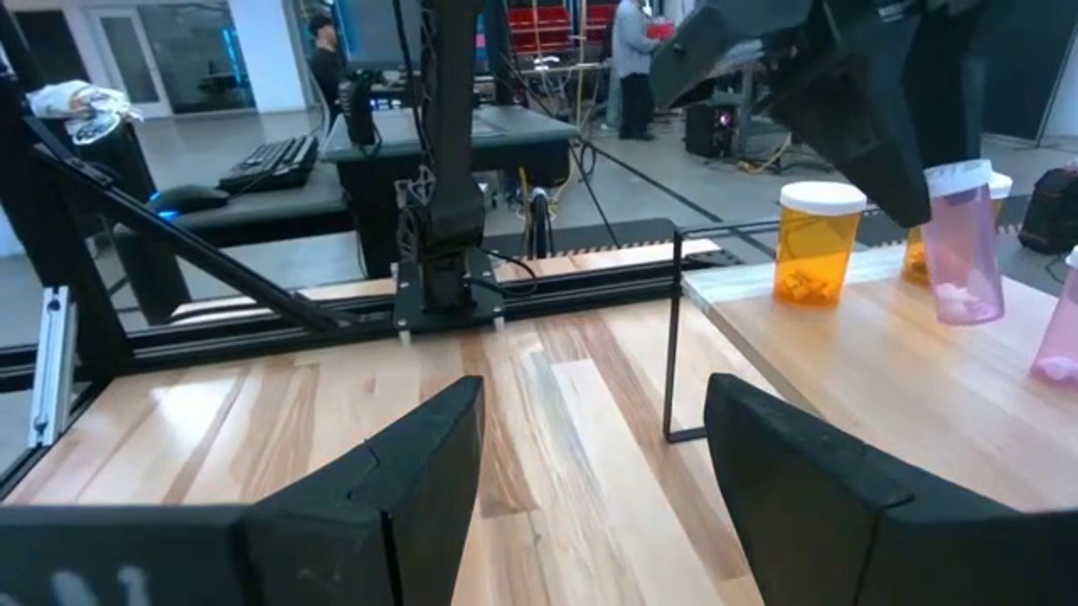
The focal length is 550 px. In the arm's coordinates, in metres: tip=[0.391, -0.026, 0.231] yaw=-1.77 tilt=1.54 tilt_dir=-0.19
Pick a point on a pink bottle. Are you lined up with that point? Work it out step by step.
Pink bottle: pixel (960, 229)
Where the gripper would land if lowered straight down: below the image
Error right in the image ≈ 0.149 m
Error up in the image ≈ 0.112 m
Image right, in the arm's axes = (cos(yaw), sin(yaw)) = (cos(-1.77), sin(-1.77)) = (-0.198, -0.980)
Image up, in the arm's axes = (-sin(yaw), cos(yaw)) = (0.980, -0.198)
Move = error right × image right + error up × image up = 0.149 × (-0.198, -0.980) + 0.112 × (0.980, -0.198) = (0.080, -0.168) m
Goal = tip + move = (0.391, -0.026) + (0.080, -0.168) = (0.471, -0.194) m
Distance to move = √(0.080² + (-0.168)²) = 0.186 m
Lined up (within 0.02 m)? 0.186 ≥ 0.02, so no
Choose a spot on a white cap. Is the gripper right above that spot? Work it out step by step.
White cap: pixel (955, 177)
Where the gripper would land if lowered straight down: below the image
Error right in the image ≈ 0.145 m
Error up in the image ≈ 0.113 m
Image right, in the arm's axes = (cos(yaw), sin(yaw)) = (cos(-1.77), sin(-1.77)) = (-0.198, -0.980)
Image up, in the arm's axes = (-sin(yaw), cos(yaw)) = (0.980, -0.198)
Move = error right × image right + error up × image up = 0.145 × (-0.198, -0.980) + 0.113 × (0.980, -0.198) = (0.082, -0.164) m
Goal = tip + move = (0.391, -0.026) + (0.082, -0.164) = (0.473, -0.190) m
Distance to move = √(0.082² + (-0.164)²) = 0.183 m
Lined up (within 0.02 m)? 0.183 ≥ 0.02, so no
